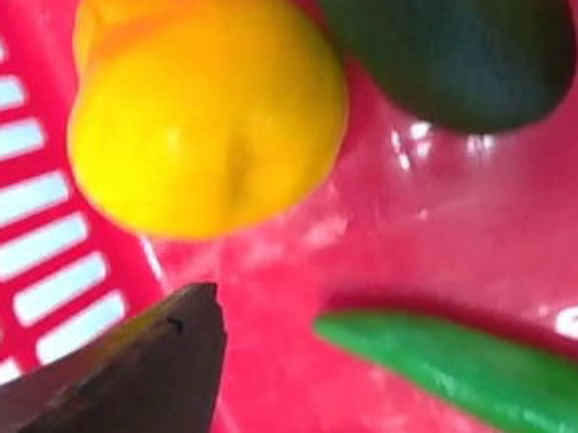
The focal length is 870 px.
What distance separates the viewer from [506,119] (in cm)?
21.7

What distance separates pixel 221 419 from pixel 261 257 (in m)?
0.06

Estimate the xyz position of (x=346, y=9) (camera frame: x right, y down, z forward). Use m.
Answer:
(0.014, -0.053, 0.216)

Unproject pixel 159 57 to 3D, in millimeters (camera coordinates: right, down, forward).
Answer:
(-31, -40, 219)

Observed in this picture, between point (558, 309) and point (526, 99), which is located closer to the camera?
point (526, 99)

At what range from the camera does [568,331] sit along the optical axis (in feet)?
0.87

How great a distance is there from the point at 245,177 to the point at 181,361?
0.345 ft

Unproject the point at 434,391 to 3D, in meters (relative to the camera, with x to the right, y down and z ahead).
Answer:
(0.045, 0.055, 0.267)

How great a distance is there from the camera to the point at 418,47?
0.685 feet

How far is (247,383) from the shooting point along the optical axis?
307 millimetres

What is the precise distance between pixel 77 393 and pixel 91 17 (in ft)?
0.59

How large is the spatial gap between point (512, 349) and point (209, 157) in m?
0.11

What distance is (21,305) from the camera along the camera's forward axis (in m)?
0.26

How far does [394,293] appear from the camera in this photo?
0.28m

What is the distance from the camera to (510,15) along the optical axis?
0.20 m

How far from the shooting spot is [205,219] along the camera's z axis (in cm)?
23.3

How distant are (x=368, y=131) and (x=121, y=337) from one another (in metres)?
0.16

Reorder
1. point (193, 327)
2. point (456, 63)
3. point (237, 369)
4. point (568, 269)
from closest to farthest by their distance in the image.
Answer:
1. point (193, 327)
2. point (456, 63)
3. point (568, 269)
4. point (237, 369)

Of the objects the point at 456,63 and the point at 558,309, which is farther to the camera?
the point at 558,309

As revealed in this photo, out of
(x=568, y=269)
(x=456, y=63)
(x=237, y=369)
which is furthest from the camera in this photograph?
(x=237, y=369)

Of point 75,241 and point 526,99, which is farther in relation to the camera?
point 75,241

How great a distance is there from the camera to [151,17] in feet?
0.76

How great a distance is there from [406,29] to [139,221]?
85mm
